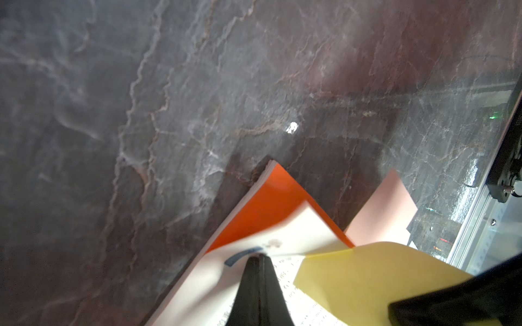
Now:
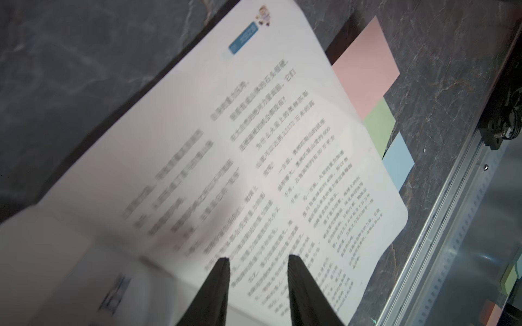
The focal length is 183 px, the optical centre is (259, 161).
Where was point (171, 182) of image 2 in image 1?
out of view
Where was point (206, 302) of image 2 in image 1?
on the gripper
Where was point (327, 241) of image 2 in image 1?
out of view
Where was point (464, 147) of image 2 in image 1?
[471, 208]
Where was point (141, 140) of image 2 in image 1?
out of view
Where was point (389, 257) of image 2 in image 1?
out of view
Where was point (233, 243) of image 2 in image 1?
out of view
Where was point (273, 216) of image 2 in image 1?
out of view
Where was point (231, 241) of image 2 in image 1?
out of view
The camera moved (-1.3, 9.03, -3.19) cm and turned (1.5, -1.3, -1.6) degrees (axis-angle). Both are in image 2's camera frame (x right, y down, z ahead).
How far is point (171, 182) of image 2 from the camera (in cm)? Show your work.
Same point in image 1: out of view, so can't triangulate
Estimated depth ≈ 10.8 cm
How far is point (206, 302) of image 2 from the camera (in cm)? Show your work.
Same point in image 1: it moves with the camera, so can't triangulate
Estimated depth ≈ 6.5 cm
